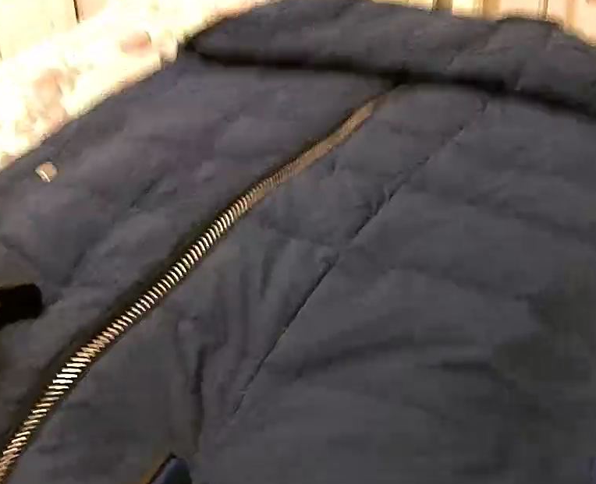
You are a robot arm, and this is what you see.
What depth would a depth sensor at the camera report for pixel x=438, y=172? Round it. About 23 centimeters.
Camera distance of pixel x=69, y=214? Round it. Around 23 centimeters.
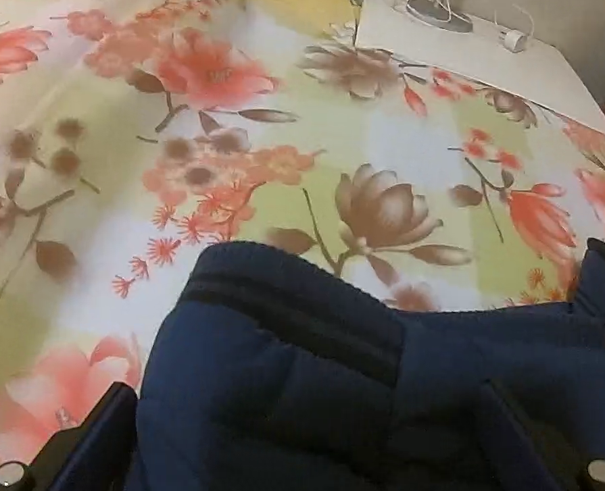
What depth would a depth sensor at the camera report for pixel x=591, y=406? Round it. About 9 centimeters.
Camera distance of pixel x=43, y=439? Round it. Around 11 centimeters.
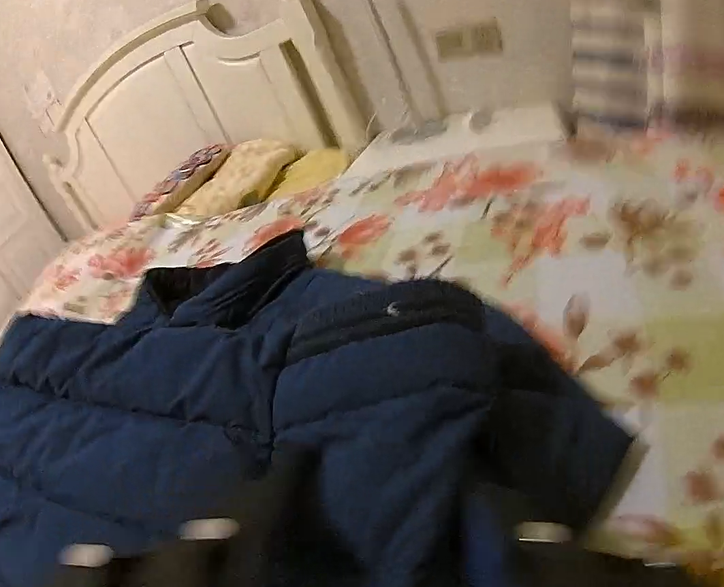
What depth would a depth sensor at the camera report for pixel x=123, y=77? Round it. About 118 centimeters.
Camera distance of pixel x=261, y=73? Round it. Around 109 centimeters.
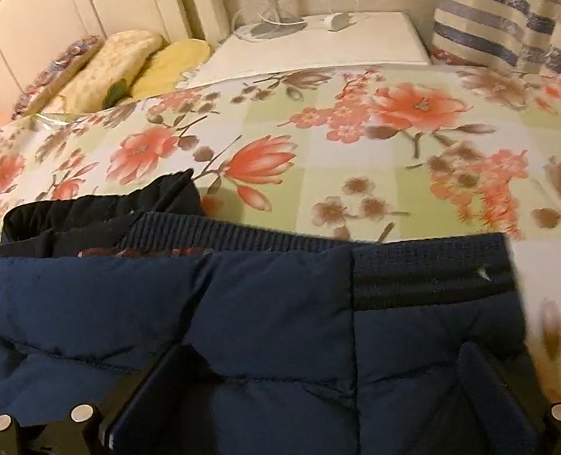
What depth would a depth sensor at the camera report for pixel x=483, y=373? Round it. About 8 centimeters.
Camera distance of pixel x=194, y=306? Round it. Around 12 centimeters.
